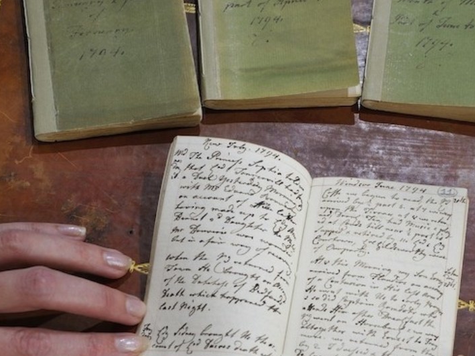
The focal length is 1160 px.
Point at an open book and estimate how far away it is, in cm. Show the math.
Pixel: (303, 269)
Edges: (154, 235), (455, 306)
Size in the image = sqrt((455 - 154)^2 + (306 - 235)^2) = 309 px
Actual size ≈ 14.3 cm
Depth = focal length * actual size / size in the image = 1160 * 14.3 / 309 = 53.7 cm
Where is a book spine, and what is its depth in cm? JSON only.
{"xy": [37, 49], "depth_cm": 58.6}
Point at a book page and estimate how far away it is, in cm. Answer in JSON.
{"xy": [224, 253], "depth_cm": 52.6}
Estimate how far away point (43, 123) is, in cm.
56.9
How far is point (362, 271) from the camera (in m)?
0.542
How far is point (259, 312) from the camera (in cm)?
52.0
